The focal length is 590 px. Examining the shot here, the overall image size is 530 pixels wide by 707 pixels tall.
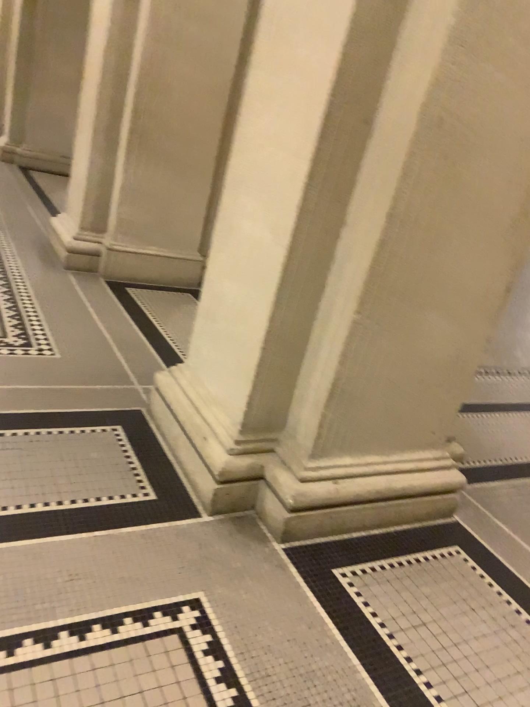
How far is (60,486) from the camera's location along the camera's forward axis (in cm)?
193

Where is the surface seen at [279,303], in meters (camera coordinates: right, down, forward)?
(0.05, -0.13, 1.87)

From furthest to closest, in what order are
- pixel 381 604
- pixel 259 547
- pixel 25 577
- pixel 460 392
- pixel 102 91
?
pixel 102 91 > pixel 460 392 > pixel 259 547 > pixel 381 604 > pixel 25 577

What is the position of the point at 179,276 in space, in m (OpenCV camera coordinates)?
(-0.62, -0.51, 4.30)

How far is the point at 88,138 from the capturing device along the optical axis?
13.0 feet

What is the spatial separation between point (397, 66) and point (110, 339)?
2048 millimetres

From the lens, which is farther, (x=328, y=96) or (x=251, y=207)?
(x=251, y=207)

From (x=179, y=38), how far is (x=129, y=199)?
1051mm

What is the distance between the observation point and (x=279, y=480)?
76.7 inches

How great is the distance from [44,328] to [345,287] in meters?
1.87

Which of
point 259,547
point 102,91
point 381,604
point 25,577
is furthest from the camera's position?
point 102,91

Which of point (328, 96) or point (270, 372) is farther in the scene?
point (270, 372)

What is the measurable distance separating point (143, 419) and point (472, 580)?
4.51ft

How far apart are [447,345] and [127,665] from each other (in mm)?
1398

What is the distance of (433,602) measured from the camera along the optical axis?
1.85 metres

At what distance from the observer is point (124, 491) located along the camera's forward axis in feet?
6.49

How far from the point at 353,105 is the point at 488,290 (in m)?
0.80

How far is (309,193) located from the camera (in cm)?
175

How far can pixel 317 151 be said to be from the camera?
1.70 m

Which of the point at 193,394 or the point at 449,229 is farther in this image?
the point at 193,394

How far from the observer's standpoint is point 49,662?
52.8 inches

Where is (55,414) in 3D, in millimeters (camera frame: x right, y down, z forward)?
(-825, 270, 2320)

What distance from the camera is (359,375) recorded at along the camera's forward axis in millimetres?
1923
